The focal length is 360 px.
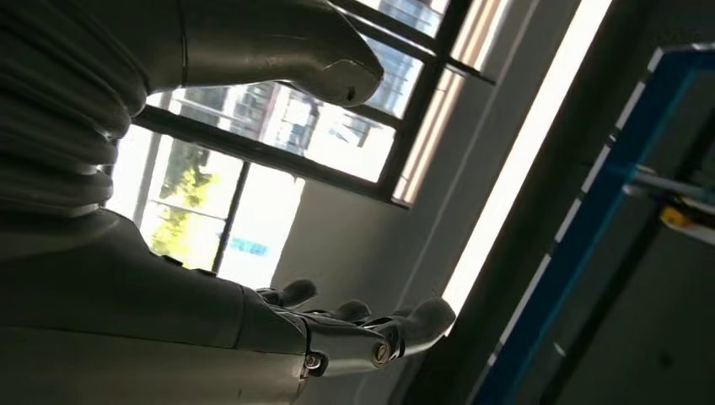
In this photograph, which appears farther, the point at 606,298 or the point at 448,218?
the point at 448,218

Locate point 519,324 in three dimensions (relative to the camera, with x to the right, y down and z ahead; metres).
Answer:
(0.550, 0.394, 1.214)

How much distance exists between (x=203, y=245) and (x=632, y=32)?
7.196 ft

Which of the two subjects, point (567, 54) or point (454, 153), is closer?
point (567, 54)

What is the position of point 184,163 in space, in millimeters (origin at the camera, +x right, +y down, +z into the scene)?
(-774, -198, 1627)

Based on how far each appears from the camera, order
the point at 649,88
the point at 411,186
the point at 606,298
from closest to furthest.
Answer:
the point at 649,88 < the point at 606,298 < the point at 411,186

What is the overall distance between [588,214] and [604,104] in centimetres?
87.4

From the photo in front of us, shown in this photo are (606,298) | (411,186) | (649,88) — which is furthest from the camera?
(411,186)

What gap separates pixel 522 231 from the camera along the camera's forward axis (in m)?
1.87

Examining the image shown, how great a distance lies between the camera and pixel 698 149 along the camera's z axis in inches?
45.78

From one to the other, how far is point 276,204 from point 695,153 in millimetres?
1607

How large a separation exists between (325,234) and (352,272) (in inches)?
11.15

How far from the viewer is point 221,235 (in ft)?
5.81

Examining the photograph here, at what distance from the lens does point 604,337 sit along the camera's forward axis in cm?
133.1

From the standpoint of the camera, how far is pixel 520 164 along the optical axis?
1.37 m

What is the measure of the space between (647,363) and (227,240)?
1.76 m

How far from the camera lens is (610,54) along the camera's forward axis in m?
1.63

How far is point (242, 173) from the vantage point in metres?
1.68

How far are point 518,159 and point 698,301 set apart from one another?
0.72 m

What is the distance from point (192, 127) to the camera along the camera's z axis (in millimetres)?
1478

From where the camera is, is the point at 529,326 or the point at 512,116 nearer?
the point at 529,326

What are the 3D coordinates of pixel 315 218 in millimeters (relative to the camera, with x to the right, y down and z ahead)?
(-204, 54, 1835)

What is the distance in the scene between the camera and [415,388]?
2.24 metres
